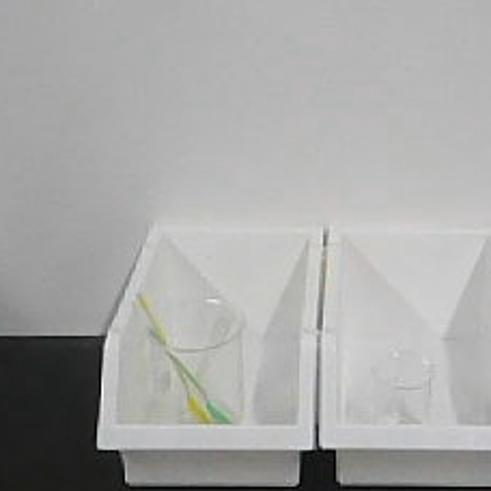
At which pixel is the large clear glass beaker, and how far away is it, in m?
(190, 345), 0.953 m
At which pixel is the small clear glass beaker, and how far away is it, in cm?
(405, 354), 96.1 cm
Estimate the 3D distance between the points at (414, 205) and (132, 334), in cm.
27.5
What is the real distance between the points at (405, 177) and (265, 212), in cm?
12.7
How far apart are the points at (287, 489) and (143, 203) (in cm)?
29.1
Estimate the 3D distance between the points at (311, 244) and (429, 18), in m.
0.220
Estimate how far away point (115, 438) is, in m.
0.755
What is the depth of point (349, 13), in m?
0.864
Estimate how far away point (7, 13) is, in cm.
86.8
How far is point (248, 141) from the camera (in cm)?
90.8
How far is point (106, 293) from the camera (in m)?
0.964
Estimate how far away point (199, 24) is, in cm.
86.6
